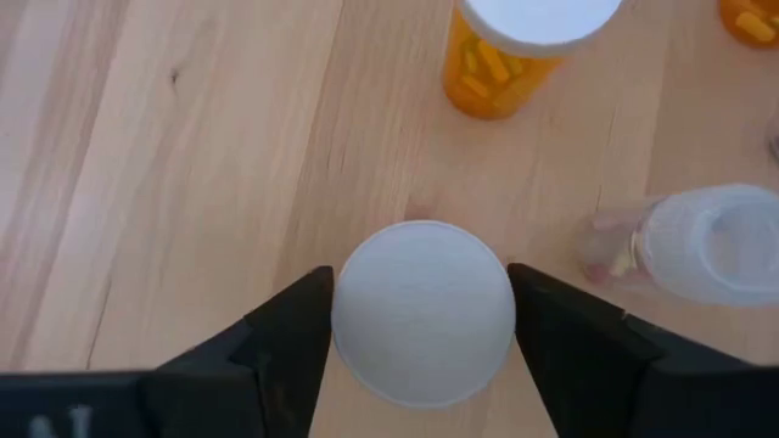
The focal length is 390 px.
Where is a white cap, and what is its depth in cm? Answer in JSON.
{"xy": [422, 305], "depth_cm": 9.1}
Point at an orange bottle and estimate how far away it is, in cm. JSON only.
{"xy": [513, 35], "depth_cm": 10.1}
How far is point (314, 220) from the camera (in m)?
0.164
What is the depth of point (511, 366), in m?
0.155
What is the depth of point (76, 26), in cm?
17.8
